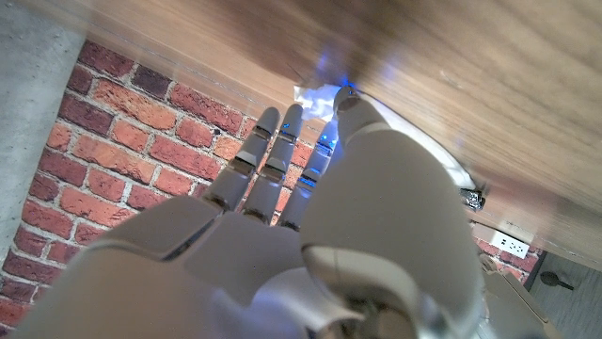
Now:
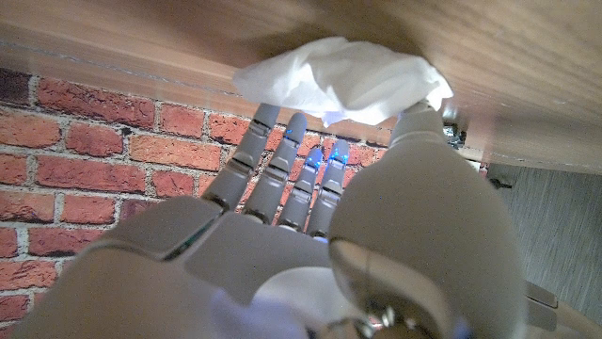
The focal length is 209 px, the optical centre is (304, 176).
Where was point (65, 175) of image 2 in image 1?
[167, 153]
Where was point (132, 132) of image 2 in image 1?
[220, 133]
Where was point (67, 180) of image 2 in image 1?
[167, 157]
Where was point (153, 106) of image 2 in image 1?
[241, 119]
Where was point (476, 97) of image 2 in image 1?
[507, 182]
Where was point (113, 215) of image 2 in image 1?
[188, 192]
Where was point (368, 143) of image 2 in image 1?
hidden
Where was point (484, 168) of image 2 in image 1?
[535, 253]
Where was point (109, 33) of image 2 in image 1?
[269, 87]
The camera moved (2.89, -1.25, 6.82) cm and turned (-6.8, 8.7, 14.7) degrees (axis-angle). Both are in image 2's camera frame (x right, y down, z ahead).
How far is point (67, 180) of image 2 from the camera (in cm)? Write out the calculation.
In image 1: (167, 157)
Lens distortion: small
Corrected for the turn = (167, 157) rotated by (6.8, -8.7, -14.7) degrees = (111, 173)
Parallax in x = 111 − 67 = 44 px
Pixels from centre = 111 − 304 = -193 px
Depth = (focal length × move right − pixels from centre × move ahead) ÷ parallax = (209 × 2.89 − (-193) × 6.82) ÷ 44 = (604.01 − (-1316.26)) ÷ 44 = 1920.27 ÷ 44 = 43.6 cm
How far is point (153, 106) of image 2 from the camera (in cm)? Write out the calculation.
In image 1: (241, 119)
Lens distortion: small
Corrected for the turn = (241, 119) rotated by (6.8, -8.7, -14.7) degrees = (184, 111)
Parallax in x = 184 − 153 = 31 px
Pixels from centre = 184 − 304 = -120 px
Depth = (focal length × move right − pixels from centre × move ahead) ÷ parallax = (209 × 2.89 − (-120) × 6.82) ÷ 31 = (604.01 − (-818.4)) ÷ 31 = 1422.41 ÷ 31 = 45.9 cm
